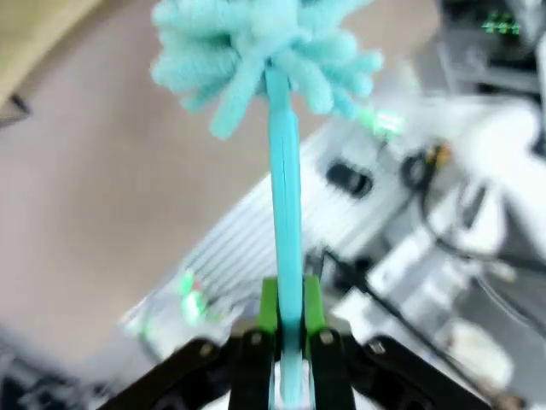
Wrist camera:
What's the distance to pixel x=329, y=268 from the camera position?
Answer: Roughly 37.5 in from the viewpoint.
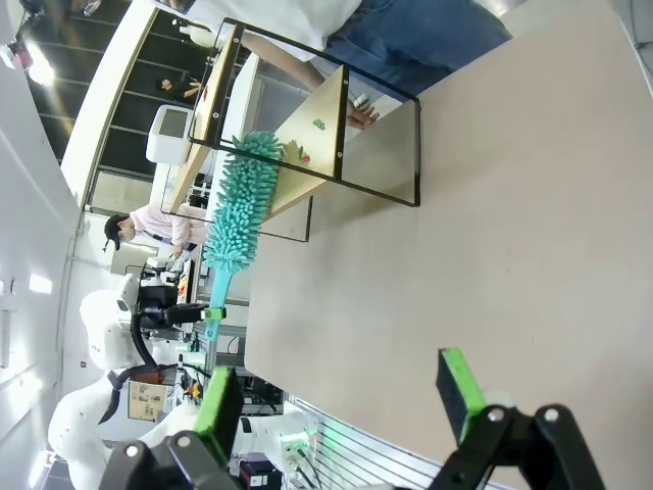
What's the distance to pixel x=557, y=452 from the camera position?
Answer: Roughly 3.1 in from the viewpoint.
